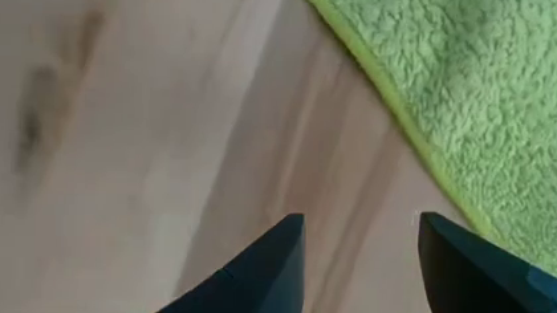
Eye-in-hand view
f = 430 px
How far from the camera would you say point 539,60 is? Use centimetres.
Its depth is about 14.2 cm.

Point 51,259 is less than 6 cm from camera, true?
nope

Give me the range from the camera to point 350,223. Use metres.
Estimated at 0.141 m.

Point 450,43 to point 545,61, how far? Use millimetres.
roughly 38 mm

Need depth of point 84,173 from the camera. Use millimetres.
Roughly 130 mm.

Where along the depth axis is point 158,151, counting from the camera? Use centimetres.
Roughly 13.1 cm from the viewpoint.

